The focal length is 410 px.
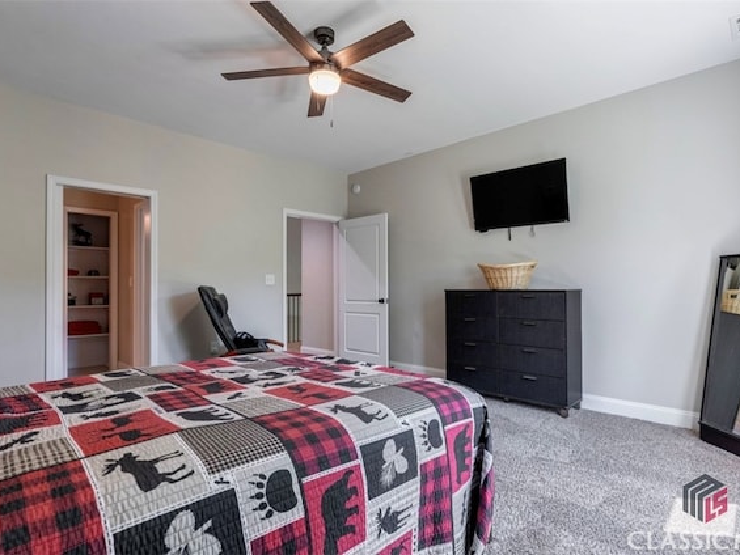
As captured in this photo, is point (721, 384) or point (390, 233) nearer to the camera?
point (721, 384)

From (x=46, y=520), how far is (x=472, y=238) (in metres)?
4.06

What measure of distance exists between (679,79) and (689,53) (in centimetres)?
37

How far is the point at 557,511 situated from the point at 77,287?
19.5 feet

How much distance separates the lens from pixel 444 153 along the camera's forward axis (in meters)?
4.59

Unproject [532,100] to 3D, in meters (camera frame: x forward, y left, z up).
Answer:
(3.47, -1.37, 1.50)

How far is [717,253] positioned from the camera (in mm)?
2951

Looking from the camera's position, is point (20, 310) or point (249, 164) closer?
point (20, 310)

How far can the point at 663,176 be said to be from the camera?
126 inches

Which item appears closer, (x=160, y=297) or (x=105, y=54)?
(x=105, y=54)

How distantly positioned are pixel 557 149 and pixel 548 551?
324cm

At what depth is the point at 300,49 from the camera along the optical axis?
2.32 meters

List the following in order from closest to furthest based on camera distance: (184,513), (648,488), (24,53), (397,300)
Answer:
(184,513)
(648,488)
(24,53)
(397,300)

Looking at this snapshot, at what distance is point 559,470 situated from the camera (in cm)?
235

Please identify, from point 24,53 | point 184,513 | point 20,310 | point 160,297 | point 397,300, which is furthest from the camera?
point 397,300

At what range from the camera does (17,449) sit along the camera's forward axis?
100 cm

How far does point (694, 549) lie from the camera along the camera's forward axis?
1.67 metres

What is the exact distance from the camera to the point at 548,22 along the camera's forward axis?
2.45 m

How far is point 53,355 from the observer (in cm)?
341

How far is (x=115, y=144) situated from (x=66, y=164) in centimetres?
45

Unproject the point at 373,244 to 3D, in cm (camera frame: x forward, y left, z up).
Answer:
(505, -5, 41)

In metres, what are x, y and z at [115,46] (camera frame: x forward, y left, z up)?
(2.67, 1.65, 1.50)

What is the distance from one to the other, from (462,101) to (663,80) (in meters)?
1.50
